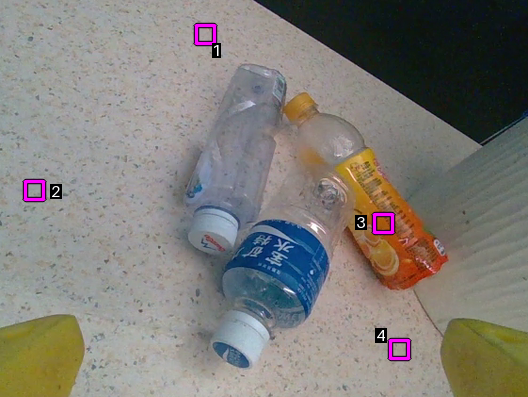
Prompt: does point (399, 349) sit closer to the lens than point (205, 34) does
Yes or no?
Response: Yes

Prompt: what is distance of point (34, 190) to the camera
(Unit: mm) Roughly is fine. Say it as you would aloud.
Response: Two hundred twenty-eight millimetres

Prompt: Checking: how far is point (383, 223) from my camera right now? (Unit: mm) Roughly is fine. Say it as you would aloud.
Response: Three hundred twenty millimetres

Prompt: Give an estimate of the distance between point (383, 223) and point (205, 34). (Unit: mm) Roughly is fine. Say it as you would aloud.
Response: Two hundred seventy millimetres

